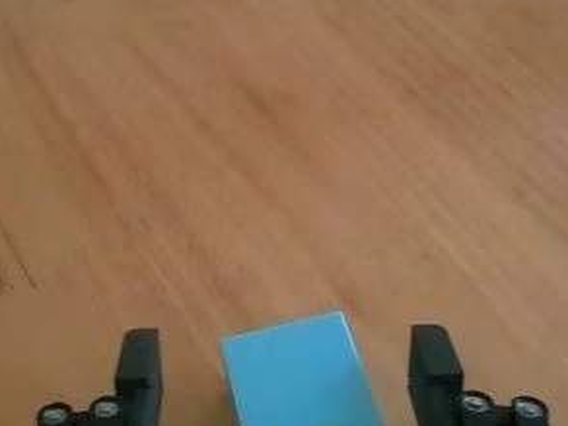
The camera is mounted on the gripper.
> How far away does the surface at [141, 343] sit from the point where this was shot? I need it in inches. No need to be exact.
approx. 6in
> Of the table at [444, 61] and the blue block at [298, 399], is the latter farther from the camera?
no
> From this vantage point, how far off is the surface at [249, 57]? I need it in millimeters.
approx. 278mm
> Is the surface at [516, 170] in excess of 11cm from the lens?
yes
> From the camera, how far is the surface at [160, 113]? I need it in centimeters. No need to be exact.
approx. 26cm
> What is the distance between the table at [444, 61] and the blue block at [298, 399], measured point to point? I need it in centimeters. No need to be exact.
approx. 15cm
